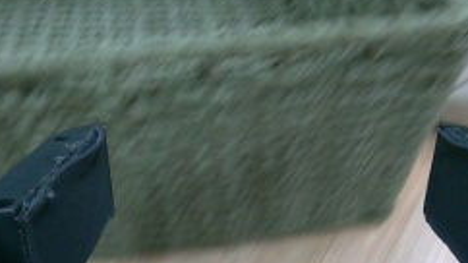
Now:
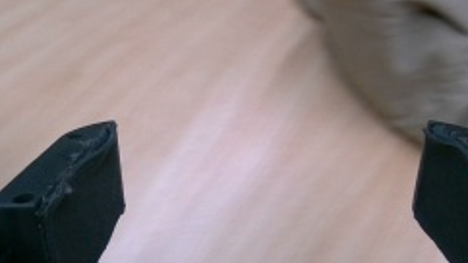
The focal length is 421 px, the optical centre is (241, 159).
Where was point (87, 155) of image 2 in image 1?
on the gripper
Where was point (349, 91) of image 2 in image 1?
hidden
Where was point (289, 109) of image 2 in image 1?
hidden
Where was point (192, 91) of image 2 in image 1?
hidden
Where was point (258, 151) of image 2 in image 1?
hidden
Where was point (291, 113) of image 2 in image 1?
hidden
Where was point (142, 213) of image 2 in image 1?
hidden
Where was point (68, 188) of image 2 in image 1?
on the gripper
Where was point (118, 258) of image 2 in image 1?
out of view
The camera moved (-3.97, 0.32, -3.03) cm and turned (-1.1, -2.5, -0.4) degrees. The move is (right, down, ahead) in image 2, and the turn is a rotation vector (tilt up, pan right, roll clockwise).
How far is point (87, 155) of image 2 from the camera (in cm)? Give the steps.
In image 1: it moves with the camera, so can't triangulate
Depth by eye ≈ 8.9 cm
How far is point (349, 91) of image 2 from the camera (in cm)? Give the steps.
In image 1: hidden, so can't triangulate
Depth by eye ≈ 30.3 cm
